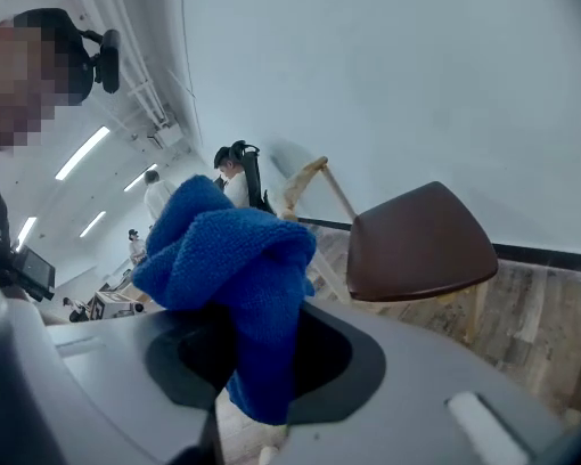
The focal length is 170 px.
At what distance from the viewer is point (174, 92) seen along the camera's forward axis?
1931 millimetres

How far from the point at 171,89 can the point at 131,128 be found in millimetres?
1340

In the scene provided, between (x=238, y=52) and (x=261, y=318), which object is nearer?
(x=261, y=318)

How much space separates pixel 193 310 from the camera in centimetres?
7.3

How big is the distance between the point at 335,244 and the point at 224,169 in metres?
1.092

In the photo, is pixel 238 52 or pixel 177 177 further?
pixel 177 177

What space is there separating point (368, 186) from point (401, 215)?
0.406 metres

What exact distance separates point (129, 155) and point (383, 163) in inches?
204.90

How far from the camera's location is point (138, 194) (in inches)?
139.15

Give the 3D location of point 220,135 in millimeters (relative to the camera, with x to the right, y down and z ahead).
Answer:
(-904, -1267, 1898)

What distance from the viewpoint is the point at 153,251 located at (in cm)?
7.1

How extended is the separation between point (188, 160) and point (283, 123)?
4.370 metres

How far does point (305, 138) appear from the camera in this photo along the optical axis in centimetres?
92.9

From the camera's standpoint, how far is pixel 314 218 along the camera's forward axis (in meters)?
1.724

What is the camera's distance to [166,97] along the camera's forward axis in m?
2.313

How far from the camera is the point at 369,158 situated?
72.7 cm

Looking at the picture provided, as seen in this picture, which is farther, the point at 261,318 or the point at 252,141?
the point at 252,141

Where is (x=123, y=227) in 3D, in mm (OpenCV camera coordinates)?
(-4526, -2, 3447)

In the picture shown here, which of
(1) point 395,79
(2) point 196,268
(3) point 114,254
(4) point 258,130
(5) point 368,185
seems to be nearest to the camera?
(2) point 196,268

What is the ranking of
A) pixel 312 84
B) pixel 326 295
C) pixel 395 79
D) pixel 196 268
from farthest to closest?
pixel 326 295 → pixel 312 84 → pixel 395 79 → pixel 196 268

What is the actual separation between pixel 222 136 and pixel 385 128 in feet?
6.498

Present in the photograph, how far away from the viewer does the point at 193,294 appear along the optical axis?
0.218 ft

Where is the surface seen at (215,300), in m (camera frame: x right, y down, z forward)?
(-0.036, 0.034, 0.077)
